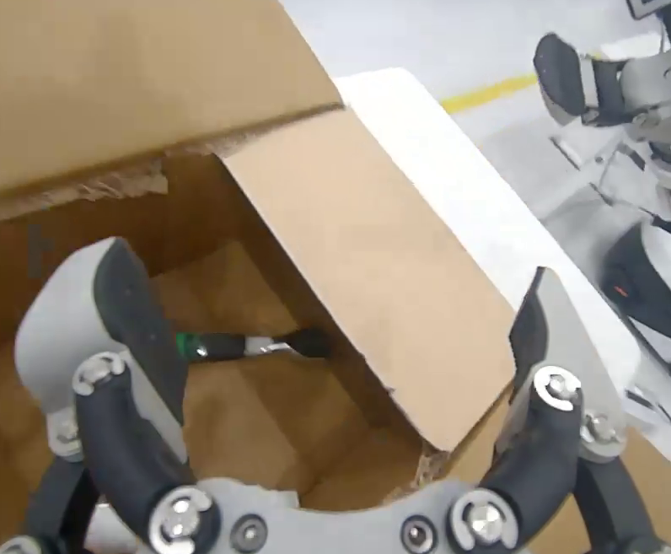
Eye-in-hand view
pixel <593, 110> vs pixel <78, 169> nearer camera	pixel <78, 169>
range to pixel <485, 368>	25.5 centimetres
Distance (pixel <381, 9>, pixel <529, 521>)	259.7 centimetres
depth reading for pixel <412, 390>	23.3 centimetres
